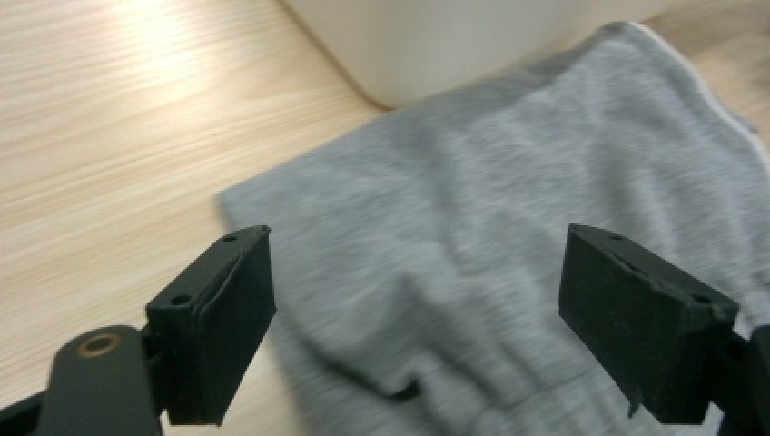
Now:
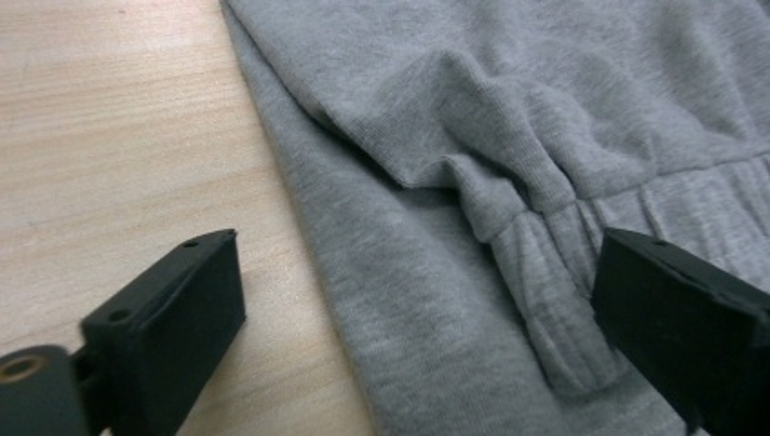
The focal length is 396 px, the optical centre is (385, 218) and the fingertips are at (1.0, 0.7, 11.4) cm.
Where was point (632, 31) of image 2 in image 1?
[582, 176]
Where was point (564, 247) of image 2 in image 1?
[532, 435]
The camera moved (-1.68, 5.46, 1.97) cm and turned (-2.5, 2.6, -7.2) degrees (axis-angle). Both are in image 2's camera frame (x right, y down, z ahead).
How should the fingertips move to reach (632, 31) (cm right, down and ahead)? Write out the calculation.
In image 1: (582, 176)
Lens distortion: small
Without the rotation = (582, 176) rotated by (2.5, -2.6, 7.2) degrees = (566, 183)
Disparity in y = 183 - 31 = 152 px
Pixels from centre = 183 - 218 = -35 px
Depth = (focal length * move down - pixels from centre * move ahead) / disparity = (396 * 5.46 - (-35) * 1.97) / 152 = (2162.16 - (-68.95)) / 152 = 2231.11 / 152 = 14.7 cm
Right of the camera = (x - centre x) * depth / focal length = (632 - 385) * 14.7 / 396 = 9.2 cm
Down from the camera = (y - centre y) * depth / focal length = (31 - 218) * 14.7 / 396 = -6.9 cm
Offset = (right, down, depth) - fingertips = (9.2, -6.9, 14.7) - (1.0, 0.7, 11.4) = (8.2, -7.6, 3.3) cm
Would closing now pinch that exact spot? no
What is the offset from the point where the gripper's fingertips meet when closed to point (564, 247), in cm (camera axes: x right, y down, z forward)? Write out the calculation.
In image 1: (532, 435)
Lens distortion: small
Without the rotation = (532, 435) rotated by (2.5, -2.6, 7.2) degrees = (483, 425)
Disparity in y = 425 - 247 = 178 px
Pixels from centre = 425 - 218 = 207 px
Depth = (focal length * move down - pixels from centre * move ahead) / disparity = (396 * 5.46 - 207 * 1.97) / 178 = (2162.16 - 407.79) / 178 = 1754.37 / 178 = 9.9 cm
Right of the camera = (x - centre x) * depth / focal length = (564 - 385) * 9.9 / 396 = 4.5 cm
Down from the camera = (y - centre y) * depth / focal length = (247 - 218) * 9.9 / 396 = 0.7 cm
Offset = (right, down, depth) - fingertips = (4.5, 0.7, 9.9) - (1.0, 0.7, 11.4) = (3.5, 0.0, -1.5) cm
Would closing now pinch that exact spot? maybe
